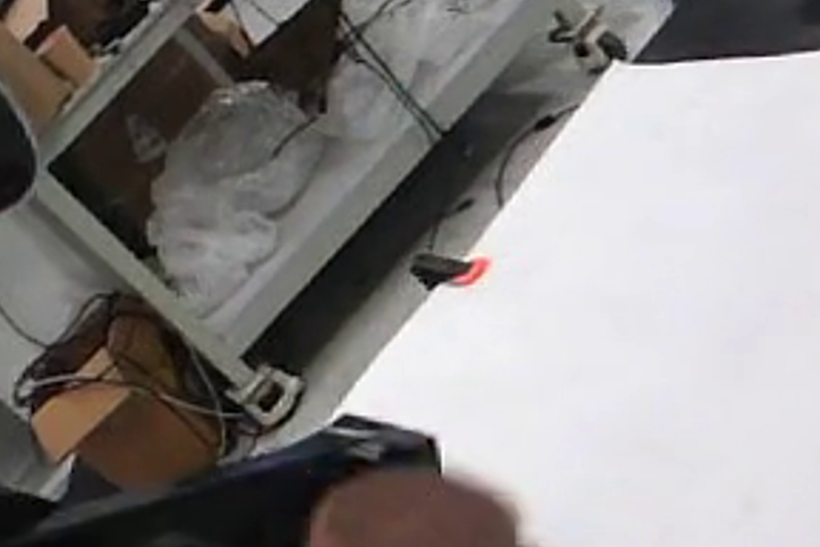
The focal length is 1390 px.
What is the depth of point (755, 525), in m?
0.507
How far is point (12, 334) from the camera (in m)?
2.973
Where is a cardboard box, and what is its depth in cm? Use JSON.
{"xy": [109, 420], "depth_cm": 256.6}
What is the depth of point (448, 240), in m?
2.626
